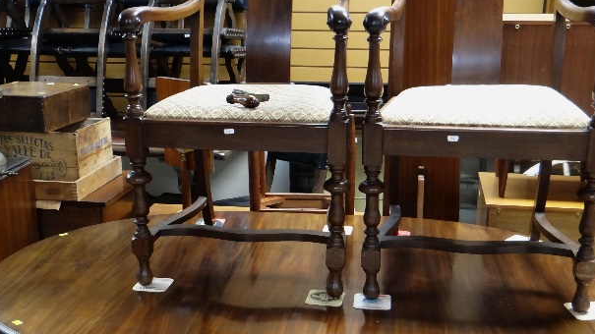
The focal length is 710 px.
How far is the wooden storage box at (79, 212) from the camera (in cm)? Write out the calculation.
Edge pixels: (37, 219), (132, 192)
True span ≈ 40.8 cm
Span in the image = √((132 - 37)² + (219 - 192)²) = 99 px
Distance = focal length · true span / span in the image = 710 · 40.8 / 99 = 292.6 cm
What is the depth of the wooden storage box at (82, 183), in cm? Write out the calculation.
Edge pixels: (35, 196), (122, 170)
True span ≈ 37.0 cm
Span in the image = √((122 - 35)² + (196 - 170)²) = 91 px
Distance = focal length · true span / span in the image = 710 · 37.0 / 91 = 288.7 cm
